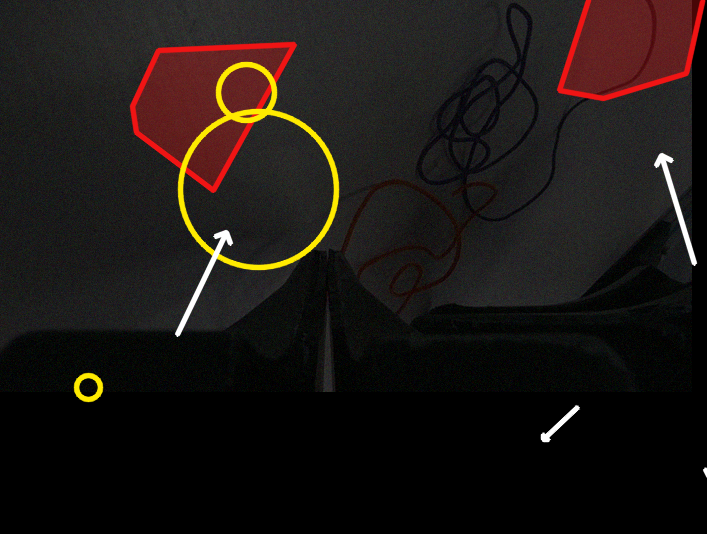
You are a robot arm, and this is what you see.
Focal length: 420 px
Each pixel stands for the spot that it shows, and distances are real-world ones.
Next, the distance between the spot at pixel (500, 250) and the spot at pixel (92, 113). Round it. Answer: approx. 23cm
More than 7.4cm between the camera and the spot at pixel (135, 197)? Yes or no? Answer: yes
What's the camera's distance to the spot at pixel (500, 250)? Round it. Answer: approx. 26cm
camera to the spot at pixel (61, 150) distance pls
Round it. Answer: approx. 10cm
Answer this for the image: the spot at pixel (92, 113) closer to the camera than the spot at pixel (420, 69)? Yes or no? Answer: yes
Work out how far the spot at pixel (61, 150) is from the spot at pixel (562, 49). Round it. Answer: approx. 23cm
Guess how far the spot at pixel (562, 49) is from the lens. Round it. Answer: approx. 23cm
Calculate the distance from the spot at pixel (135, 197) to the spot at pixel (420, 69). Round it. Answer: approx. 11cm
